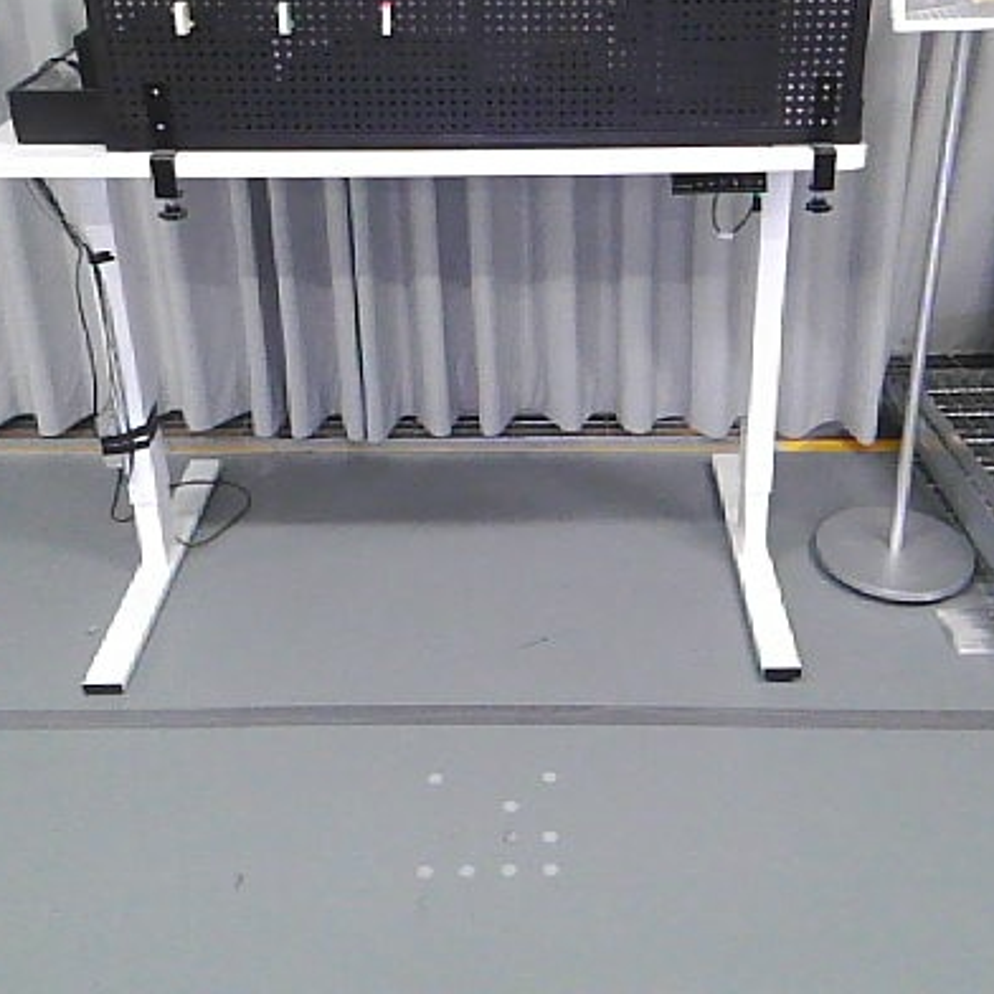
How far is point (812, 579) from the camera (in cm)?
220.8
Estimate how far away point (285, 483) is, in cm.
248.0
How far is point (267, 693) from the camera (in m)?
1.981
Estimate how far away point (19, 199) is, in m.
2.445
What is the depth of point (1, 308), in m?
2.610
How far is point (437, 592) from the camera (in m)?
2.156
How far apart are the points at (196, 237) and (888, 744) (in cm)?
159.1
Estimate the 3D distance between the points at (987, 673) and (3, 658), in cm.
159.8
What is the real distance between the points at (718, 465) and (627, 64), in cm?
107.0
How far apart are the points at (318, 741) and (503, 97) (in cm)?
98.9
